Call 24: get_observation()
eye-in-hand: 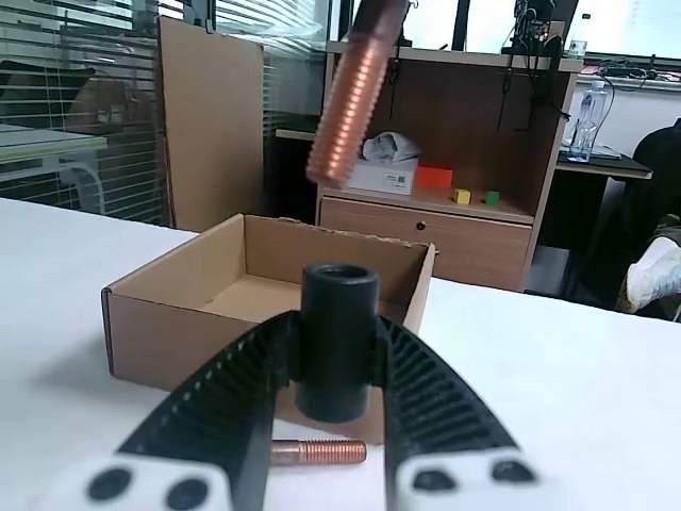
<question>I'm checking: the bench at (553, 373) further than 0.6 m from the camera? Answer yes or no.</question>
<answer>no</answer>
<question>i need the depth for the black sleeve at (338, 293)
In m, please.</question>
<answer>0.118 m</answer>
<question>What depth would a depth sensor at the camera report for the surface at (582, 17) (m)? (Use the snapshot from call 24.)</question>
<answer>1.593 m</answer>
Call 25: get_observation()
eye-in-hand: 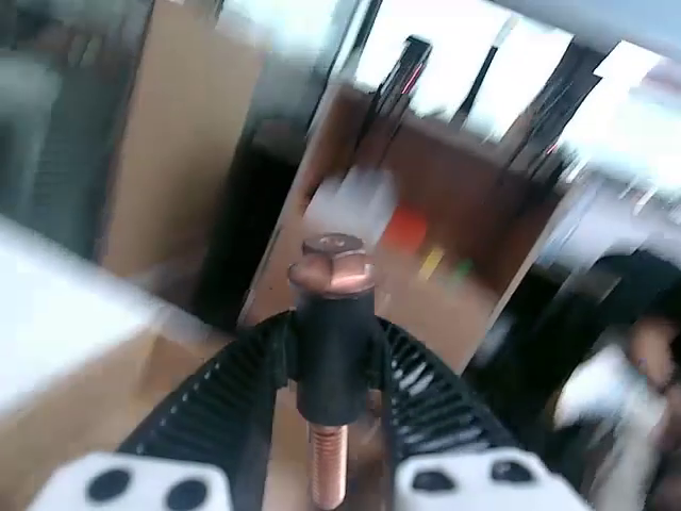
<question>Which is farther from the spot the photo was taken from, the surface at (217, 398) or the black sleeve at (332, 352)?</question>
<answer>the black sleeve at (332, 352)</answer>
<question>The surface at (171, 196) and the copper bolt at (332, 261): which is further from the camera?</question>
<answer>the surface at (171, 196)</answer>
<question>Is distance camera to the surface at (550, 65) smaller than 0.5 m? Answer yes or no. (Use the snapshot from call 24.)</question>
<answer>no</answer>
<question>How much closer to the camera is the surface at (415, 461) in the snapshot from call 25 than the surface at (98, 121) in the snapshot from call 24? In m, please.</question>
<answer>1.011 m</answer>
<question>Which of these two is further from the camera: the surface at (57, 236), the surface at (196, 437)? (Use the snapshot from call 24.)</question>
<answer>the surface at (57, 236)</answer>
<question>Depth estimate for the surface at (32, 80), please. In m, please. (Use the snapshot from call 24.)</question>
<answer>0.945 m</answer>
